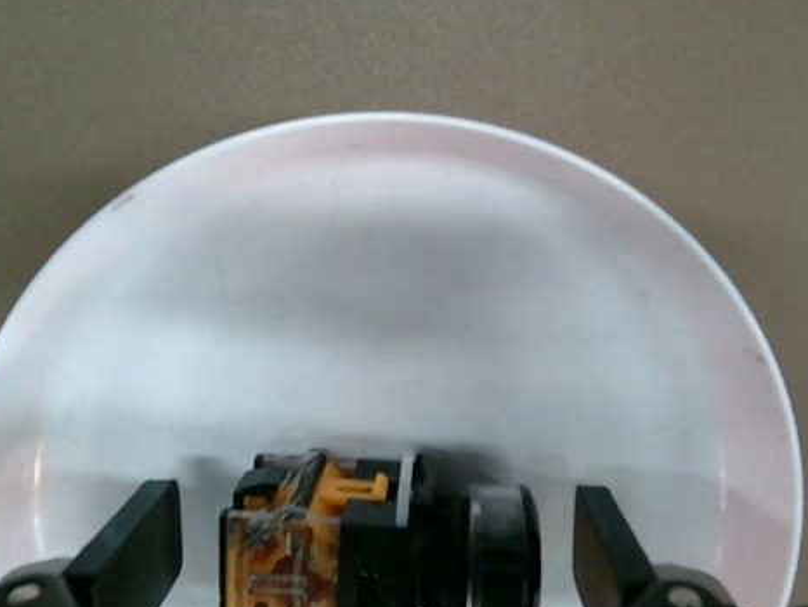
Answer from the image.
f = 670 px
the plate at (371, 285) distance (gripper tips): 2.1 inches.
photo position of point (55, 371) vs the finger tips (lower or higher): Higher.
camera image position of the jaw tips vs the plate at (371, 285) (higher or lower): Lower.
